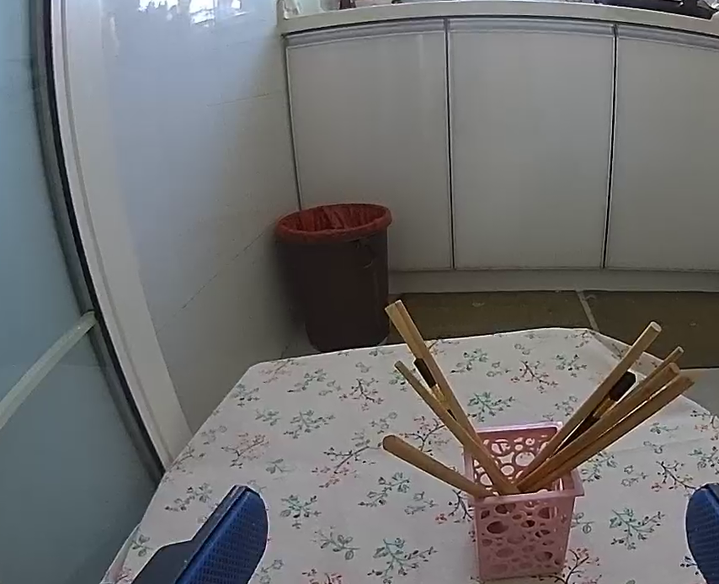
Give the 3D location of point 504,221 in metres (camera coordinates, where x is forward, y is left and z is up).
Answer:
(1.275, -0.361, 0.182)

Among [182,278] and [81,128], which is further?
[182,278]

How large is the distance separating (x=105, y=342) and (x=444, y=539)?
36.8 centimetres

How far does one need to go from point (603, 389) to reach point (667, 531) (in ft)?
0.613

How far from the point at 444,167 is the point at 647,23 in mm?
620

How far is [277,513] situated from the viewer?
0.447m

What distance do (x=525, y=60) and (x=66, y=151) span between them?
102.5cm

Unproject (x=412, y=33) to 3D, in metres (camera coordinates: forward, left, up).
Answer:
(1.125, -0.094, 0.615)

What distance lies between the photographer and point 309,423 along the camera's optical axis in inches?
22.26

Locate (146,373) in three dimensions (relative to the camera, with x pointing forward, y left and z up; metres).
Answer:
(0.528, 0.235, -0.080)

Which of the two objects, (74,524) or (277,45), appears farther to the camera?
(277,45)

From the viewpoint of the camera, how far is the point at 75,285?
45.0cm

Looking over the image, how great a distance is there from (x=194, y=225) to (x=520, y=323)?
2.589 feet

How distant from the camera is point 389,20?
112.2cm

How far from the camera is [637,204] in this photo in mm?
1172

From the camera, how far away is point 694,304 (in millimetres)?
1191

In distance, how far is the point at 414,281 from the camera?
1402mm

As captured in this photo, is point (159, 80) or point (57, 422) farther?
point (159, 80)

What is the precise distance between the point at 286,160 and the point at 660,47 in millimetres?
952

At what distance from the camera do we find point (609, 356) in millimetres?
581

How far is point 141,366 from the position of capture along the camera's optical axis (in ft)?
1.718

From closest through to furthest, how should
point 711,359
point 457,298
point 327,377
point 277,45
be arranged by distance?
point 327,377
point 711,359
point 277,45
point 457,298

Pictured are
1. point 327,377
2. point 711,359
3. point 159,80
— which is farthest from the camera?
point 711,359
